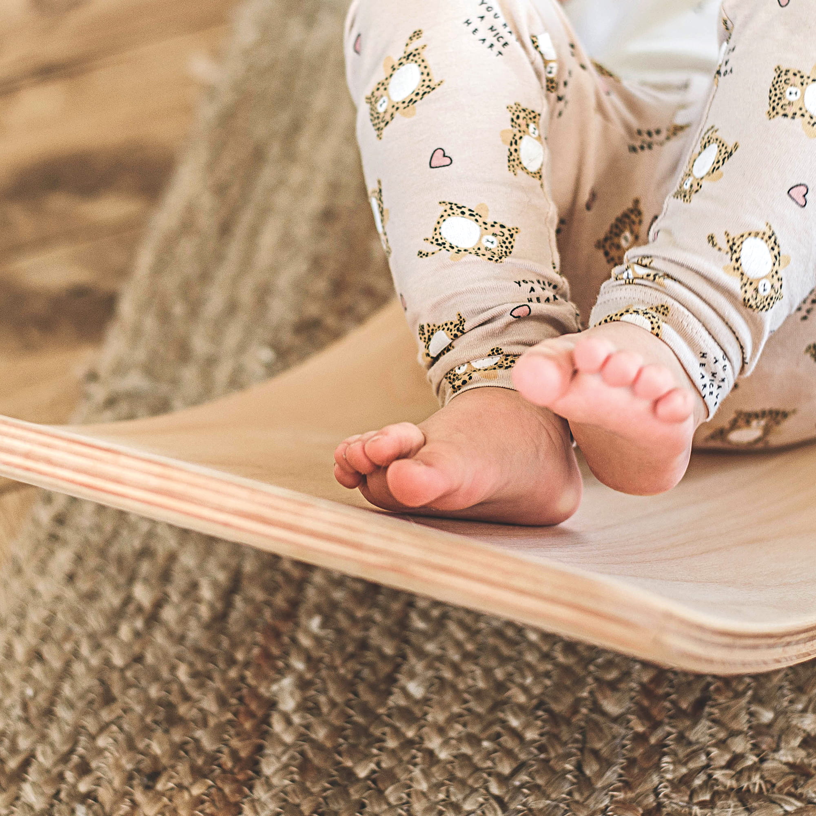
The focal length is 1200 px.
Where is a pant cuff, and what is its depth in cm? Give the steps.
Position in the image: (670, 332)
Edges: (607, 281), (732, 386)
Size in pixels = √((732 − 607)² + (386 − 281)²) = 163 px
Physical size ≈ 6.7 cm
Distance from the camera = focal length × physical size ÷ size in pixels = 1200 × 6.7 ÷ 163 = 49.3 cm
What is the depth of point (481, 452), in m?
0.465
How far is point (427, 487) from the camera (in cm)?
43.9
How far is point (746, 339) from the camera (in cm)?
50.1
